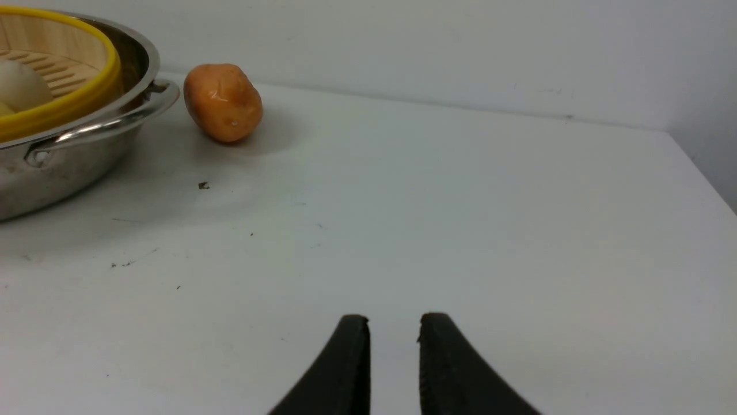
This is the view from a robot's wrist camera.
Question: The spot at (254, 70) vs the spot at (189, 193), which is nearer the lens?
Answer: The spot at (189, 193)

Question: Find the depth of the spot at (181, 73).
Answer: Approx. 0.577 meters

Question: I need to know: is the spot at (432, 90) over 1 meter from the camera? Return a boolean.
Answer: False

Question: Camera distance of the spot at (10, 96)?
Answer: Approx. 0.359 meters

